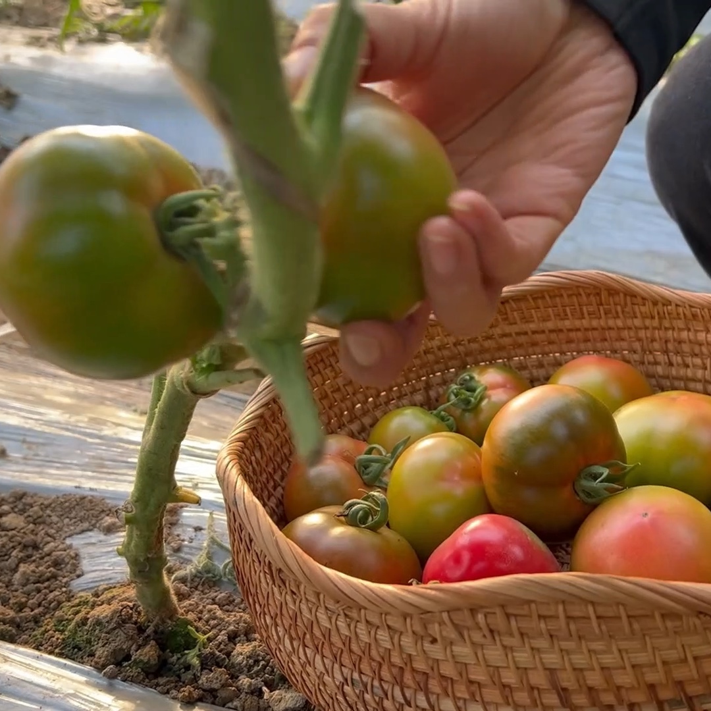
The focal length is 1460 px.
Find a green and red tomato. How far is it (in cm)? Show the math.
Location: (379, 212)
Endpoints: (361, 320), (397, 105)
Span in the image = sqrt((397 - 361)^2 + (320 - 105)^2) = 218 px
Physical span: about 6.6 cm
Distance from the camera = focal length * physical span / span in the image = 1460 * 6.6 / 218 = 44.2 cm
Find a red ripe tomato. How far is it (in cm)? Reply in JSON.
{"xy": [655, 538], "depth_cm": 62.8}
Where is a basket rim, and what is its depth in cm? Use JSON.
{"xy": [626, 586], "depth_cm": 53.4}
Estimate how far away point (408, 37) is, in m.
0.583
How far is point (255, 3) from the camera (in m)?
0.334
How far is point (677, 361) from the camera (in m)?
0.818
